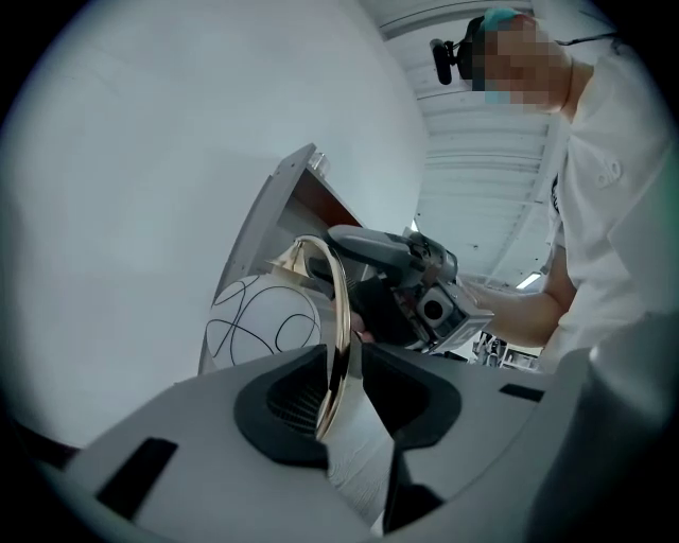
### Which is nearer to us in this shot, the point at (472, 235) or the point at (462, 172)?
point at (462, 172)

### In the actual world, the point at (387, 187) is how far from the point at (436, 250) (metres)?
0.746

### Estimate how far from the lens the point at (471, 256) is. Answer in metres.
3.180

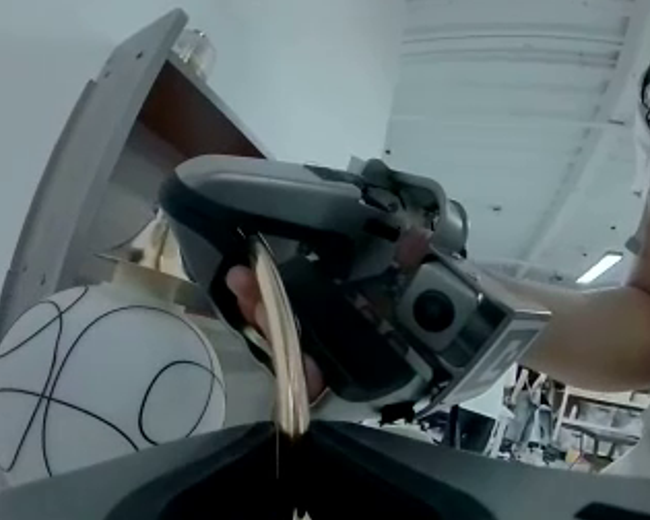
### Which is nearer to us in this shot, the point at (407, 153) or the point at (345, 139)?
point at (345, 139)

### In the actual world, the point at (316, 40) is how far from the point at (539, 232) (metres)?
3.995

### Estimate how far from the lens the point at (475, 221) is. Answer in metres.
3.861

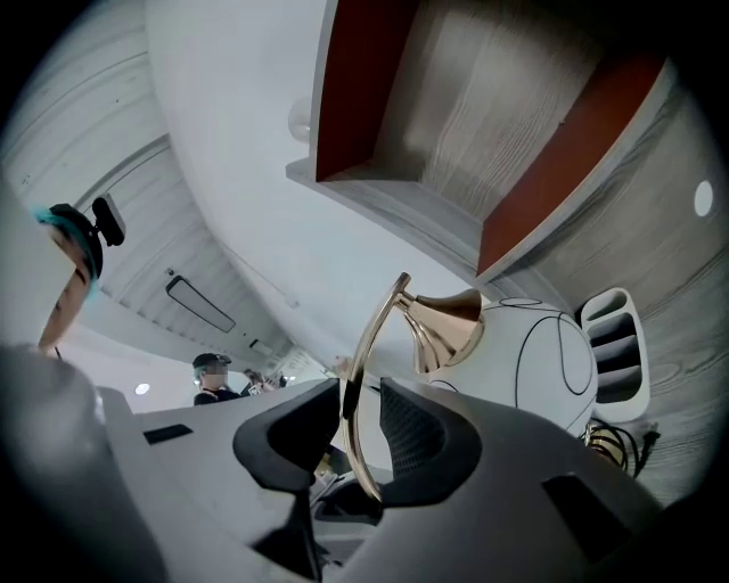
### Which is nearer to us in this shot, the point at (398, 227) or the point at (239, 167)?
point at (398, 227)

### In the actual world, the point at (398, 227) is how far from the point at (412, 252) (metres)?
0.194

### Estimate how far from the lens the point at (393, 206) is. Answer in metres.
0.183

